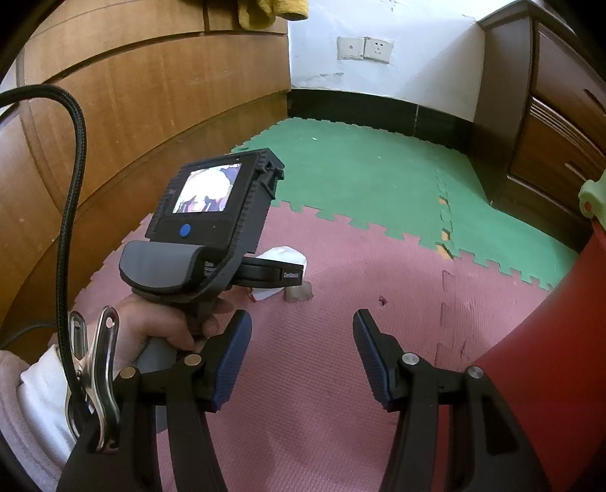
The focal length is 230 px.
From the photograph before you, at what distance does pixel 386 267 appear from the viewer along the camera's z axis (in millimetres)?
297

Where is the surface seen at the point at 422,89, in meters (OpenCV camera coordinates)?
(0.382, -0.529, 0.537)

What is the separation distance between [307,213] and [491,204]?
1.397 feet

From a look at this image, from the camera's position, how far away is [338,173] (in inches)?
18.39

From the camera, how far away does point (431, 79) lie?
497 millimetres

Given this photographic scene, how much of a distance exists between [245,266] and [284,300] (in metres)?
0.135

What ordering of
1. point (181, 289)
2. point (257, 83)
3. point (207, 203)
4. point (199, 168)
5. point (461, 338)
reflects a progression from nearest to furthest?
point (181, 289)
point (207, 203)
point (199, 168)
point (461, 338)
point (257, 83)

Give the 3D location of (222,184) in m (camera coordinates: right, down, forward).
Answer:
(-0.055, -0.047, 0.145)

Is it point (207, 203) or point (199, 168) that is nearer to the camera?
point (207, 203)

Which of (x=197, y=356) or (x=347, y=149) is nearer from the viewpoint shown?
(x=197, y=356)

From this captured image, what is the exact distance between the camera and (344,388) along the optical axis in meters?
0.197

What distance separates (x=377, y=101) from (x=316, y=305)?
0.724 meters

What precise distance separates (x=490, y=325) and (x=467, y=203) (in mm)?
287

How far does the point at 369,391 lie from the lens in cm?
19.4

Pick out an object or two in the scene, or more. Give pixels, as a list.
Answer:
- red bin (561, 360)

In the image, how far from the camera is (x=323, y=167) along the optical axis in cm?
48.5

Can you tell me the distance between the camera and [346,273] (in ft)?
0.959

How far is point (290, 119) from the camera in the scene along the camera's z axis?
0.770 meters
